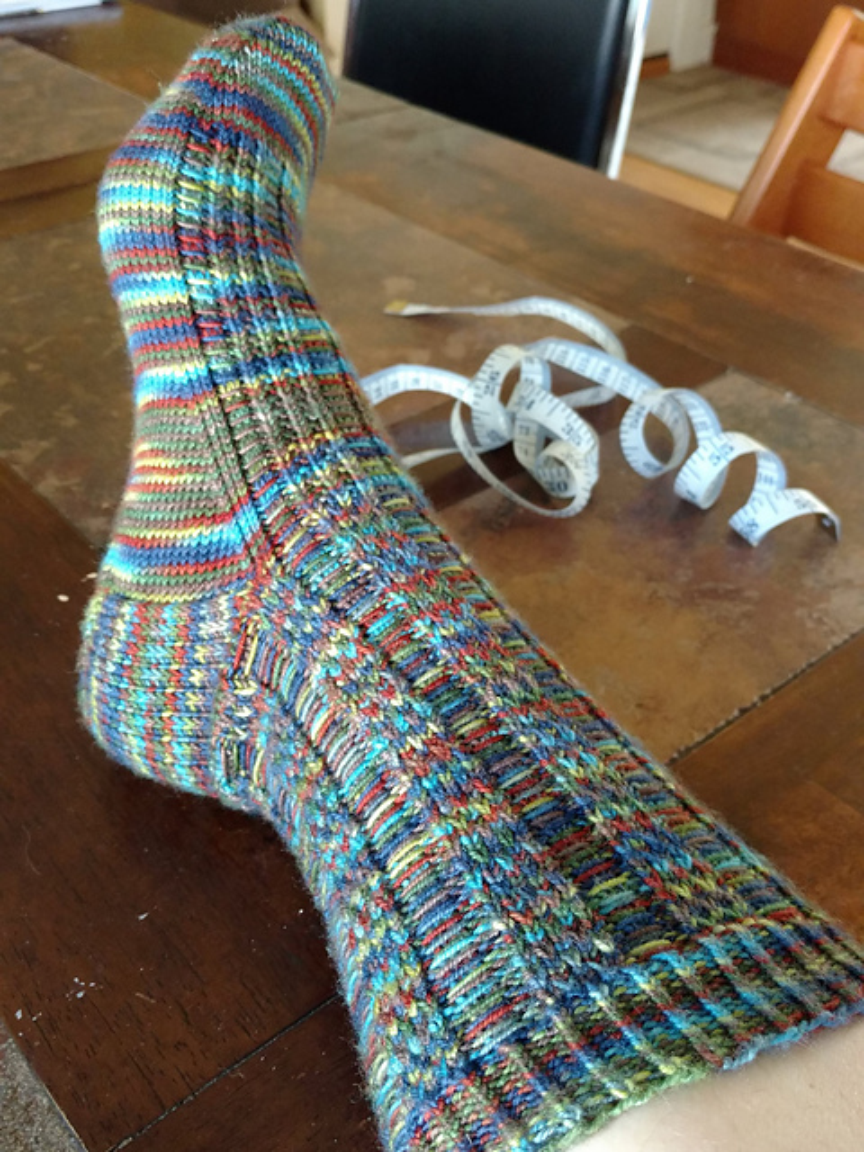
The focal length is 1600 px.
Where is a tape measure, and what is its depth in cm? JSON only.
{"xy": [573, 436], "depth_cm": 79.6}
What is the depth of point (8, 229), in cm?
97.0
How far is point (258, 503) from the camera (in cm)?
67.1
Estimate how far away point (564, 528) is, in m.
0.758
